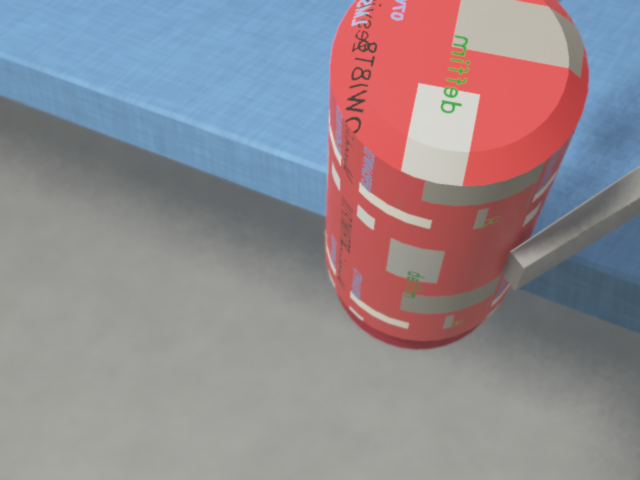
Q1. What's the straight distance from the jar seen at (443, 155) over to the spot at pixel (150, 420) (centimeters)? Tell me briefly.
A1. ~112.1 cm

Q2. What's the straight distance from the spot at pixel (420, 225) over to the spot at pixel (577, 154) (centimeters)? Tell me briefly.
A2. ~27.8 cm

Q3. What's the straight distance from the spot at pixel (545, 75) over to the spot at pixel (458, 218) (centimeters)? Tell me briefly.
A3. ~4.2 cm

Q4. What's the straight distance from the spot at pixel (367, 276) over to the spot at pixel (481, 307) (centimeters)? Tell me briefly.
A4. ~4.2 cm

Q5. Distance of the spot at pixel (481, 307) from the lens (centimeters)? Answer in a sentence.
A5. I'd estimate 40.6 cm.

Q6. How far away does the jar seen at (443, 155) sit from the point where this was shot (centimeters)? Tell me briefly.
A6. Close to 30.6 cm.

